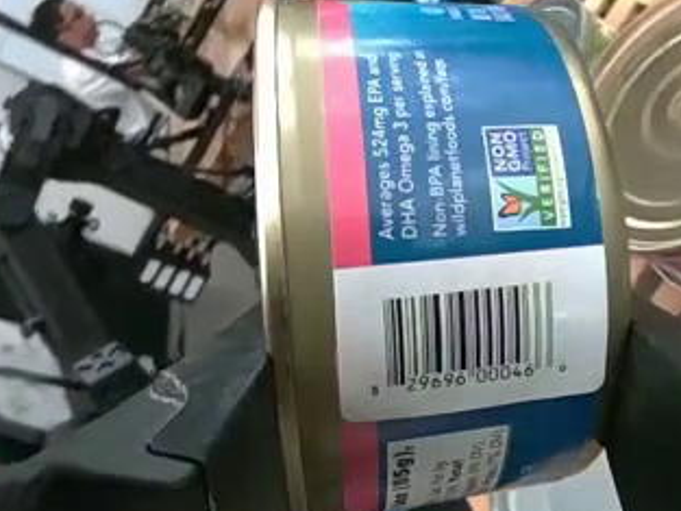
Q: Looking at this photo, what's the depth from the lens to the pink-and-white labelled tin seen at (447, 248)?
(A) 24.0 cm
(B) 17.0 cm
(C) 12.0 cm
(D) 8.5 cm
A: D
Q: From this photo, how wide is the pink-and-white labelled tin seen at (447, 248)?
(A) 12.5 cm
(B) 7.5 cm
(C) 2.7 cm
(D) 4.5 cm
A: D
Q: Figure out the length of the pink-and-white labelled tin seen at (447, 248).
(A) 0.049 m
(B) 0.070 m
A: B
